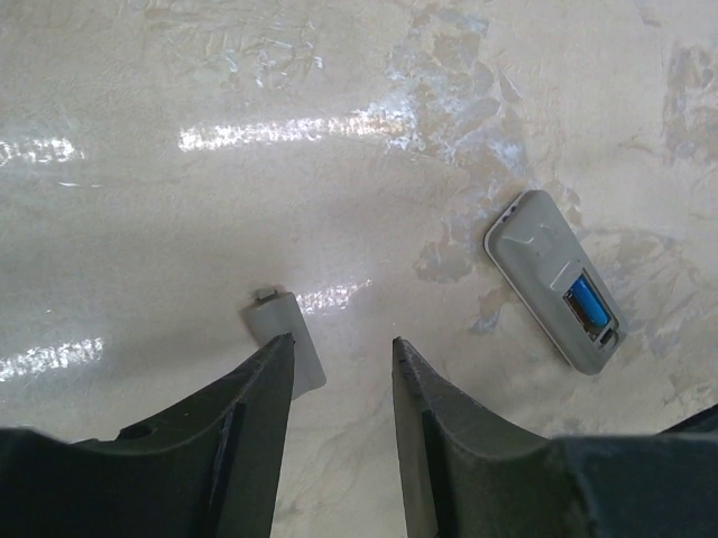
Distance from camera: which is greater, pixel x=609, y=323 or pixel x=85, y=20?
Answer: pixel x=609, y=323
Distance from camera: which is greater, pixel x=30, y=216 or pixel x=328, y=163?
Answer: pixel x=328, y=163
Distance from camera: which is greater, pixel x=502, y=86 or pixel x=36, y=279?
Answer: pixel x=502, y=86
Depth reading at pixel x=401, y=184?
Answer: 23.0 cm
Give the 3D distance separating pixel x=502, y=86 and pixel x=30, y=216.
Answer: 23.6 cm
What's the spatial distance between pixel x=609, y=323 and pixel x=85, y=20?
Answer: 31.7 cm
